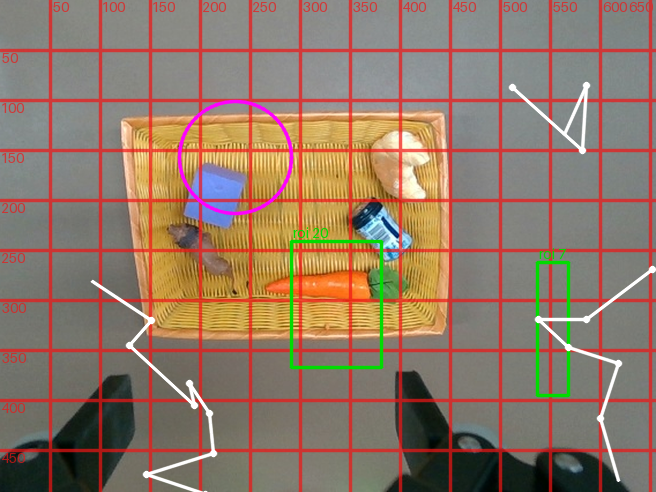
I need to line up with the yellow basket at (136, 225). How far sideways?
Left by 18 cm
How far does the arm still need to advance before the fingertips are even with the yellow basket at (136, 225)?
40 cm
